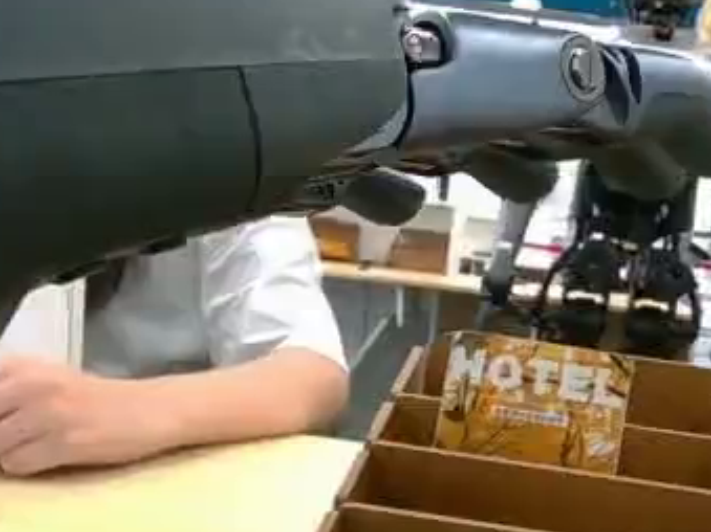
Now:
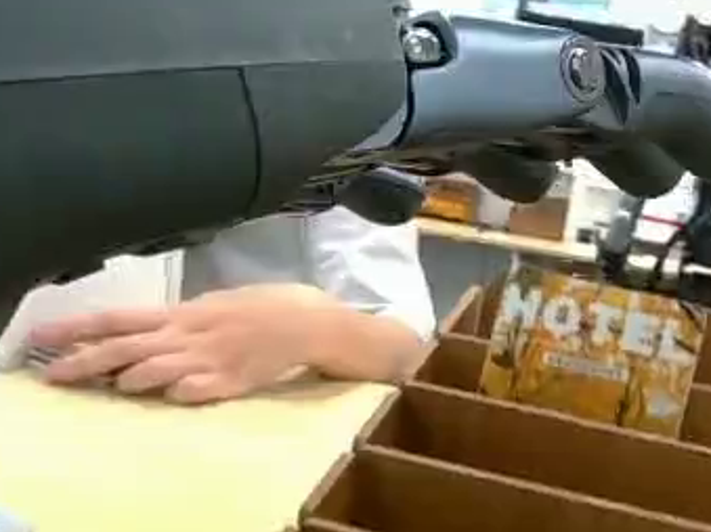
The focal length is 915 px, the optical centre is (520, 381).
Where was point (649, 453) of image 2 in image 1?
[596, 489]
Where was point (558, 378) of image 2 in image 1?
[506, 427]
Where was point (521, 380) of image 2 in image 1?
[472, 432]
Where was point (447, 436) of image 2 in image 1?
[417, 489]
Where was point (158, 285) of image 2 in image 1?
[58, 350]
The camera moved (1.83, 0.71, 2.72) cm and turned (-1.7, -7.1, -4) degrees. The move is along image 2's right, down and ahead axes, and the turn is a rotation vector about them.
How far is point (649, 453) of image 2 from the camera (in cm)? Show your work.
Match in image 1: (596, 489)
Lens distortion: small
Corrected for the turn = (596, 489) rotated by (1.7, 7.1, 4) degrees = (704, 472)
Shift in x = 704 - 649 = 55 px
Pixels from centre = 704 - 520 = 184 px
Depth = (focal length · move right - pixels from centre · move ahead) / shift = (915 · 1.83 - 184 · 2.72) / 55 = (1674.45 - 500.48) / 55 = 1173.97 / 55 = 21.3 cm
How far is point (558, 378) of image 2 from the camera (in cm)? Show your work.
Match in image 1: (506, 427)
Lens distortion: small
Corrected for the turn = (506, 427) rotated by (1.7, 7.1, 4) degrees = (617, 403)
Shift in x = 617 - 558 = 59 px
Pixels from centre = 617 - 520 = 97 px
Depth = (focal length · move right - pixels from centre · move ahead) / shift = (915 · 1.83 - 97 · 2.72) / 59 = (1674.45 - 263.84) / 59 = 1410.61 / 59 = 23.9 cm
